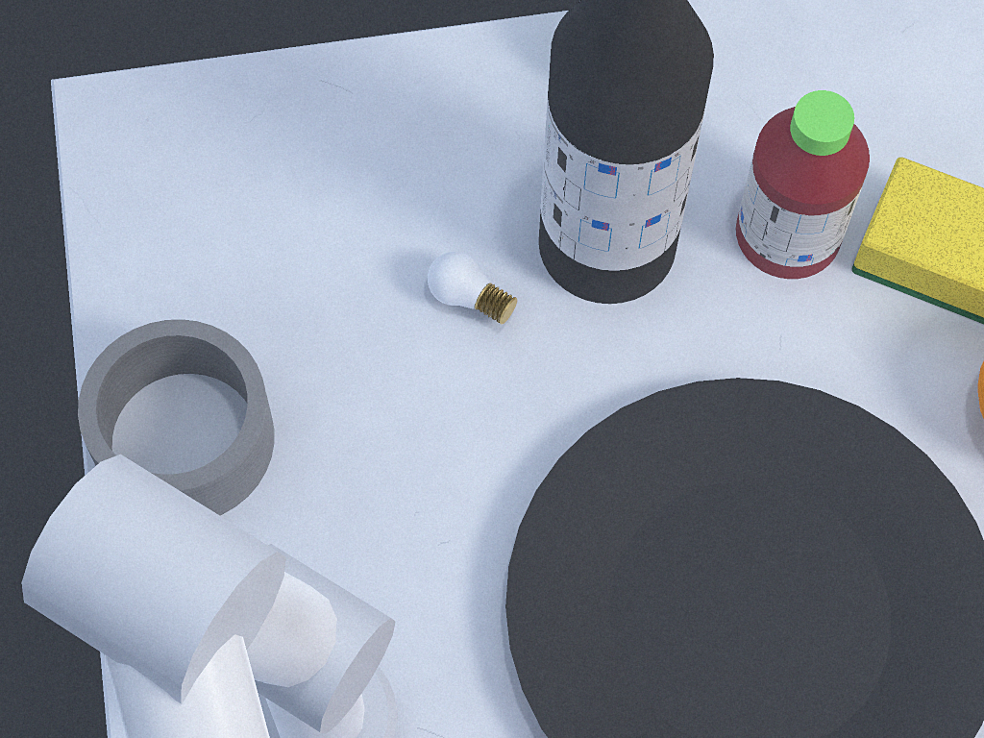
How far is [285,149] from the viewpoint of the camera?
111.2 cm

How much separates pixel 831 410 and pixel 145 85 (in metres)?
0.428

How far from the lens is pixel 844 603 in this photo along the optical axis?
1.002 meters

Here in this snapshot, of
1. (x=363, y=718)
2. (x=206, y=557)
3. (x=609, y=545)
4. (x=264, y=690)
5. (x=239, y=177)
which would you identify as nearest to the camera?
(x=206, y=557)

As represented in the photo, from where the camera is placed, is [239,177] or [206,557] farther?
[239,177]

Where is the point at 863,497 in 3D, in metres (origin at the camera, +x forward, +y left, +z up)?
(1.020, -0.191, -0.066)

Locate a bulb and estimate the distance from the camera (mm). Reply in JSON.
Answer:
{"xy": [468, 286], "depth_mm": 1051}

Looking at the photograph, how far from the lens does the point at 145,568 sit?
0.596 meters

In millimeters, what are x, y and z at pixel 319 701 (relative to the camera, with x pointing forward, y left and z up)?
(800, 70, -134)

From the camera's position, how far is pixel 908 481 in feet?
3.338

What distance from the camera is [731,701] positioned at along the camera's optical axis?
0.980 metres

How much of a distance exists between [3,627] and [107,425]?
93.2 cm

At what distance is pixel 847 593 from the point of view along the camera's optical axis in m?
1.004

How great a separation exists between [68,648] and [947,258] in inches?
43.44

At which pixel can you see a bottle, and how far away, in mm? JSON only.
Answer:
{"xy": [802, 186], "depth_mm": 1000}

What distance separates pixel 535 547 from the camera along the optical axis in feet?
3.280

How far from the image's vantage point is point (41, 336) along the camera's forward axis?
201.6 cm

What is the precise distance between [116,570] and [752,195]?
1.730 feet

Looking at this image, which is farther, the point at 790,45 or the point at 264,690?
the point at 790,45
